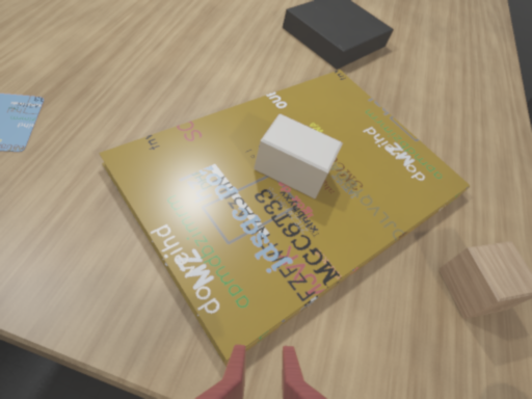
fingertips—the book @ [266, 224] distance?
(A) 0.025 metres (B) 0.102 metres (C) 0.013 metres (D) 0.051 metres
B
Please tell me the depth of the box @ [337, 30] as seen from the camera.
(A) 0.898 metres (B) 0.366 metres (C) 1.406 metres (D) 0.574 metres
B
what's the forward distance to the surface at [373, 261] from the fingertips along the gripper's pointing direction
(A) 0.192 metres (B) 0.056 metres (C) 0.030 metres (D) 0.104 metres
D
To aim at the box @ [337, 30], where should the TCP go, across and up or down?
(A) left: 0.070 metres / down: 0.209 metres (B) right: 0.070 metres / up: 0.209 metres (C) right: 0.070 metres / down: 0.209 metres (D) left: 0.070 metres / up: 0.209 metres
B
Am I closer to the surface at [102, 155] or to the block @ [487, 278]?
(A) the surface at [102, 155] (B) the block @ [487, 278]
B
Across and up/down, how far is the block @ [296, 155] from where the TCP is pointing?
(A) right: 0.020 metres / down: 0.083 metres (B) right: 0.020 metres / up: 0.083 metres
B
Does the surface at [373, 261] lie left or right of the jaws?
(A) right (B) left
A
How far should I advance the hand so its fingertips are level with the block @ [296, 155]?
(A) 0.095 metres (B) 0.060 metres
A
